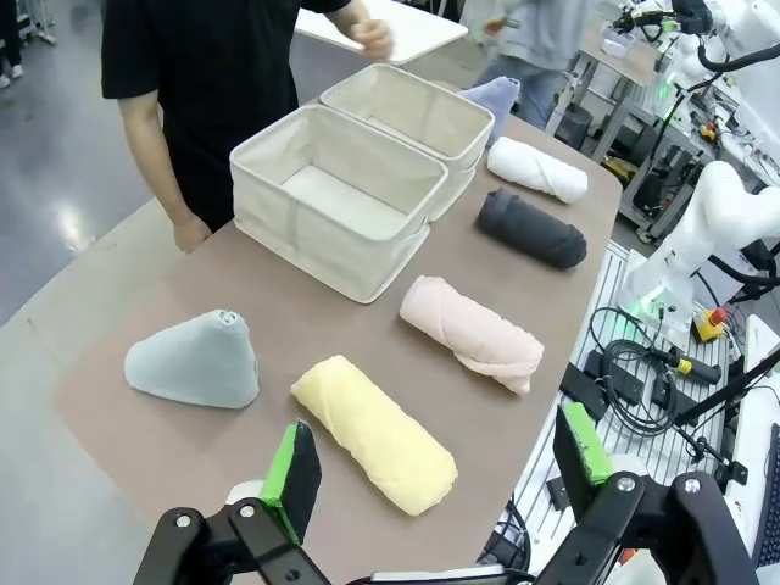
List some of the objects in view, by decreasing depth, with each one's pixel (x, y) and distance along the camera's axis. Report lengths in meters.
white table: [417, 33], 1.347 m
white rolled towel: [514, 161], 0.861 m
beige fabric storage bin: [446, 126], 0.858 m
light blue rolled towel: [499, 95], 0.852 m
white table: [759, 410], 0.795 m
beige fabric storage bin: [338, 198], 0.775 m
dark gray rolled towel: [503, 216], 0.752 m
pink rolled towel: [488, 344], 0.587 m
yellow rolled towel: [396, 453], 0.479 m
light blue rolled towel: [209, 358], 0.457 m

